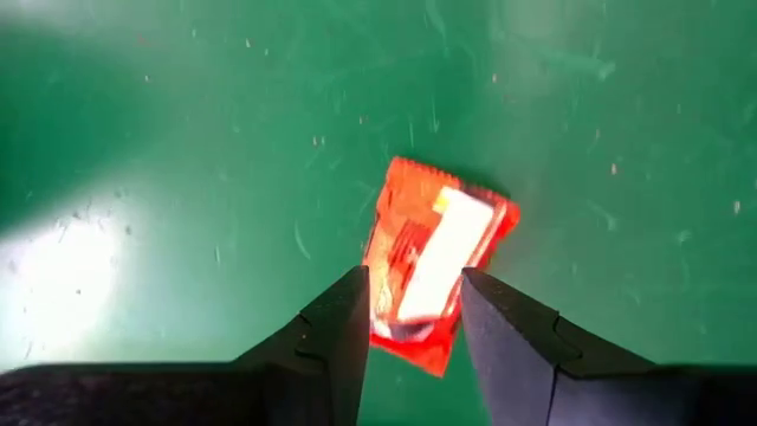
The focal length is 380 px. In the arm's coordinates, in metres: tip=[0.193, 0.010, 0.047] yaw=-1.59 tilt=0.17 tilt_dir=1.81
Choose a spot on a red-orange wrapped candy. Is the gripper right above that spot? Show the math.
Red-orange wrapped candy: at (440, 237)
Going straight down, the gripper lands at: (425, 228)
Error right in the image ≈ 0.005 m
Error up in the image ≈ -0.003 m
Image right, in the arm's axes = (cos(yaw), sin(yaw)) = (cos(-1.59), sin(-1.59)) = (-0.019, -1.000)
Image up, in the arm's axes = (-sin(yaw), cos(yaw)) = (1.000, -0.019)
Move = error right × image right + error up × image up = 0.005 × (-0.019, -1.000) + (-0.003) × (1.000, -0.019) = (-0.003, -0.005) m
Goal = tip + move = (0.193, 0.010) + (-0.003, -0.005) = (0.190, 0.005) m
Distance to move = √((-0.003)² + (-0.005)²) = 0.006 m
Lined up (within 0.02 m)? 0.006 < 0.02, so yes
